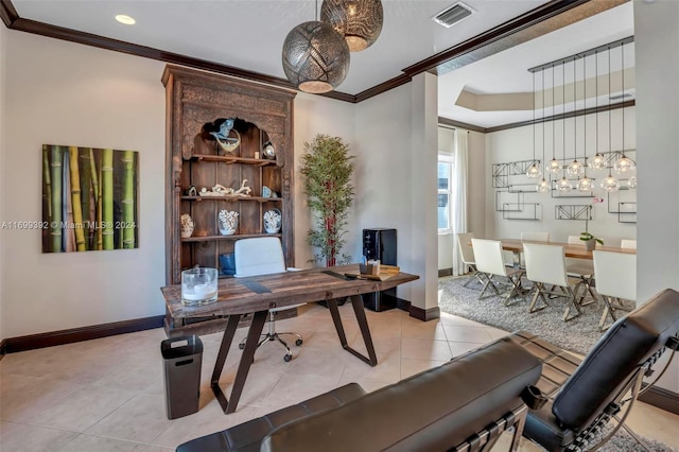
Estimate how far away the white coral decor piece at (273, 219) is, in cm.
420.7
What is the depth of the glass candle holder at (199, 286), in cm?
205.1
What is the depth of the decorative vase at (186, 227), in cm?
361.9
